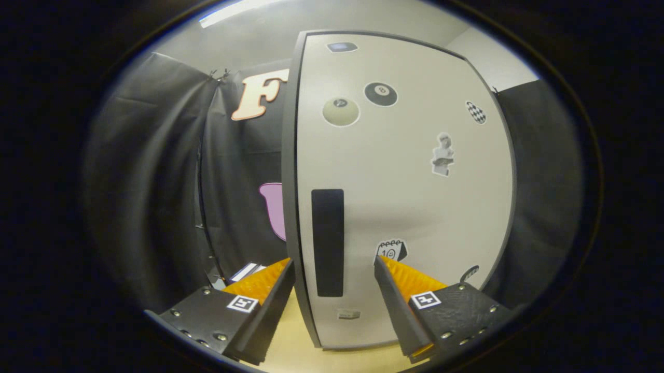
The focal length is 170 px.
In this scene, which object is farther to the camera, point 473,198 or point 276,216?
point 276,216

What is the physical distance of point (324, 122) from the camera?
0.623ft

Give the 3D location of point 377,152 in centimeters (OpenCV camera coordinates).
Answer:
(5.0, -5.6, 19.3)

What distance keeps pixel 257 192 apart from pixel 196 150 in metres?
0.436

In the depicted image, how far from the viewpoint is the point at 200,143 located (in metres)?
0.624

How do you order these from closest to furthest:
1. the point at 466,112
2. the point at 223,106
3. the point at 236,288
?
the point at 236,288 < the point at 466,112 < the point at 223,106

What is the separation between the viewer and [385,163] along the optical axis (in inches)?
7.69

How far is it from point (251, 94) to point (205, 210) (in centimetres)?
69.7

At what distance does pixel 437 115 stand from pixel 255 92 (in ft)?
2.719

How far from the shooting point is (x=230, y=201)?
26.34 inches

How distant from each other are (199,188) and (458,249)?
3.152 ft

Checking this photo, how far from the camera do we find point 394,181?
198mm

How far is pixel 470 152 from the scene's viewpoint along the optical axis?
0.636 ft

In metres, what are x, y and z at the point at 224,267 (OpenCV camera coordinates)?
(-0.582, 0.451, 0.676)

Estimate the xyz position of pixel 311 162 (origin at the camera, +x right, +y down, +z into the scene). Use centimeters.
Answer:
(-2.7, -4.1, 19.3)

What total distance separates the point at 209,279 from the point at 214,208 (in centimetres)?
50.4

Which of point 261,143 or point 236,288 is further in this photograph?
point 261,143

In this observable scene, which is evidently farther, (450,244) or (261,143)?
(261,143)

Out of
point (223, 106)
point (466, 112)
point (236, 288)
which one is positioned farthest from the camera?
point (223, 106)

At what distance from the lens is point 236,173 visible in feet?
2.178

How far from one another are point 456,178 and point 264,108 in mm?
794

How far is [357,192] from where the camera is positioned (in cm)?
19.5

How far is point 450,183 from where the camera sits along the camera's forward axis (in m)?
0.198
